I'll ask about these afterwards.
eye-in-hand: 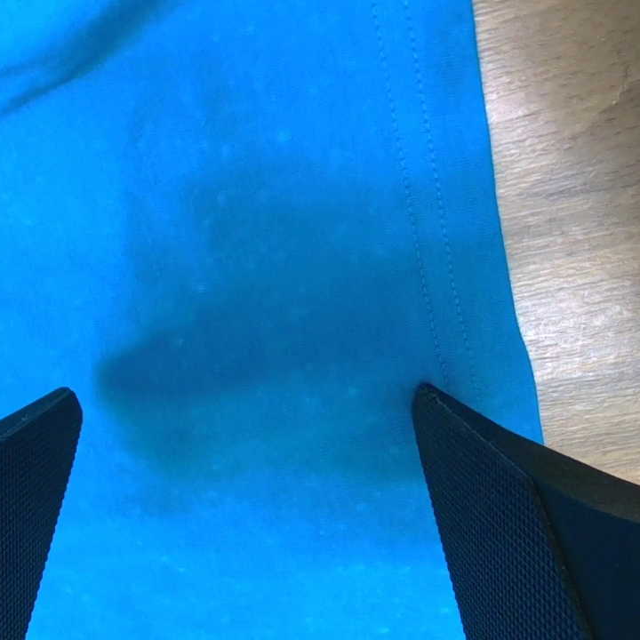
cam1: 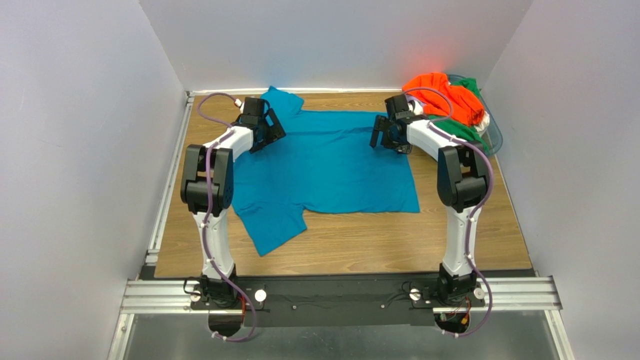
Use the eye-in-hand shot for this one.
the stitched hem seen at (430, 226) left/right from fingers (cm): right by 4
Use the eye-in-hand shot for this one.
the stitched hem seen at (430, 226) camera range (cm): 14
